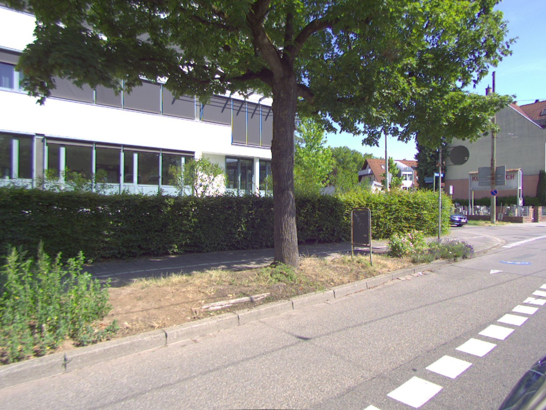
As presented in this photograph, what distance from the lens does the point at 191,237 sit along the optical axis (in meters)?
9.08

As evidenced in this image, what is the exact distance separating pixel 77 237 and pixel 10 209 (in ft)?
4.45

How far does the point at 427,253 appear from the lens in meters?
9.07

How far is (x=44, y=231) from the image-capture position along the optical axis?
7.12 meters

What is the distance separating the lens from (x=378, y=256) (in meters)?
9.18

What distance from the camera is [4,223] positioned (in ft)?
21.8

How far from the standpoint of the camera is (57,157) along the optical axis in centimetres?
1823

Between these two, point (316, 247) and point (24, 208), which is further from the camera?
point (316, 247)

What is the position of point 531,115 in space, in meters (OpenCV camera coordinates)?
(31.52, -10.47, 41.80)

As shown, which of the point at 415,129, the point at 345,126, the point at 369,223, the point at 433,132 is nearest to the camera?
the point at 345,126

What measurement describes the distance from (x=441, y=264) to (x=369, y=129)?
460 cm

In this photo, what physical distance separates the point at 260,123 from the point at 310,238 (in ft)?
20.8

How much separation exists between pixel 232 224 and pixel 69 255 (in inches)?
163

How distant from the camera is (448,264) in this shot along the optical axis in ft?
28.8

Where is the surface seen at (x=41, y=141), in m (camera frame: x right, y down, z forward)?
(-9.40, -2.48, 13.59)

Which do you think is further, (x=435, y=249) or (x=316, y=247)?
(x=316, y=247)

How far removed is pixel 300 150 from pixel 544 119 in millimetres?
35177

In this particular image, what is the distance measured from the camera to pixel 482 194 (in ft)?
153

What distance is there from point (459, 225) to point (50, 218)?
2362 centimetres

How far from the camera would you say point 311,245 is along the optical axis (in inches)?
448

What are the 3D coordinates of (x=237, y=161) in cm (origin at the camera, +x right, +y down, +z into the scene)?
(-267, -311, 2522)

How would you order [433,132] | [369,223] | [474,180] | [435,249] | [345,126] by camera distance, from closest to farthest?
[345,126], [435,249], [433,132], [369,223], [474,180]

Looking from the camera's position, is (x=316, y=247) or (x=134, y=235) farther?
(x=316, y=247)
